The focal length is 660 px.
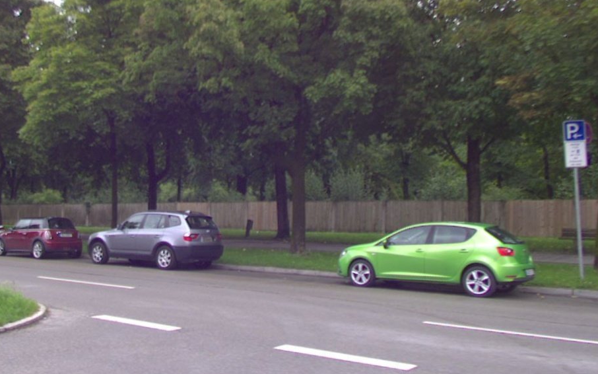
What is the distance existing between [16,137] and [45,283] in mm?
16463

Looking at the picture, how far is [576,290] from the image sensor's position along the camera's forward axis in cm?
1435

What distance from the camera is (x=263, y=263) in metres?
18.9

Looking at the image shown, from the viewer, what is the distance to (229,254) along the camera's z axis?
21.6 m

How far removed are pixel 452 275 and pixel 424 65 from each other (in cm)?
868

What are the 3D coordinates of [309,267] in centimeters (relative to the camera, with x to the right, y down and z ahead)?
(22, 212, 1798)

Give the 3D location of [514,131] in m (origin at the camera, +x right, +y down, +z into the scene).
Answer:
(6.99, -1.76, 23.66)

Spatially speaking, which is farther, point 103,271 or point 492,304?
point 103,271

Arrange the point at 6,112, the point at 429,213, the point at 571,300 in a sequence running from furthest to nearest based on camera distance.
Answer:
the point at 429,213 → the point at 6,112 → the point at 571,300

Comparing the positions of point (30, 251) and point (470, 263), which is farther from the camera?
point (30, 251)

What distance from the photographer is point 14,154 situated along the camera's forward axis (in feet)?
125

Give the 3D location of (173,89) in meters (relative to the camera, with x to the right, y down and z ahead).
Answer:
(-4.58, -3.47, 23.73)

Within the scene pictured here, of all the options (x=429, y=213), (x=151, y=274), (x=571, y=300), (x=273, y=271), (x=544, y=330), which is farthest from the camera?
(x=429, y=213)

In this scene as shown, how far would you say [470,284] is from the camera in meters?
13.6

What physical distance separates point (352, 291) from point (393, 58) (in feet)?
25.9

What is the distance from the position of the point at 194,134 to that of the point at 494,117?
54.8 ft

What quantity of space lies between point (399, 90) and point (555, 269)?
23.3 ft

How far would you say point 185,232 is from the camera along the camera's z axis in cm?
1766

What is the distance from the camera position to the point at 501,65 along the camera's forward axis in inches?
795

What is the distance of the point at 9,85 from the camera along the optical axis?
25233 mm

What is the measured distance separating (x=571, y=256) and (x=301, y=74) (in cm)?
1015

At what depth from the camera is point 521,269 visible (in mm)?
13367

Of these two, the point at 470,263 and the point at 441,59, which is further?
the point at 441,59
